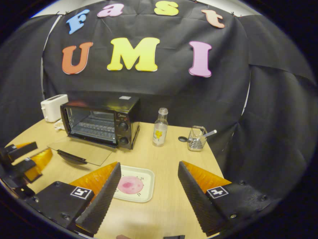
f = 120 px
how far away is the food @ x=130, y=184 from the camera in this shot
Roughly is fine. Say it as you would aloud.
Thirty-one centimetres
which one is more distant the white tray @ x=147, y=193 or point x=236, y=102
Point x=236, y=102
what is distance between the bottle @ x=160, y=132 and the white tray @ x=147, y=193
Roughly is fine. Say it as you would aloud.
Thirty-one centimetres
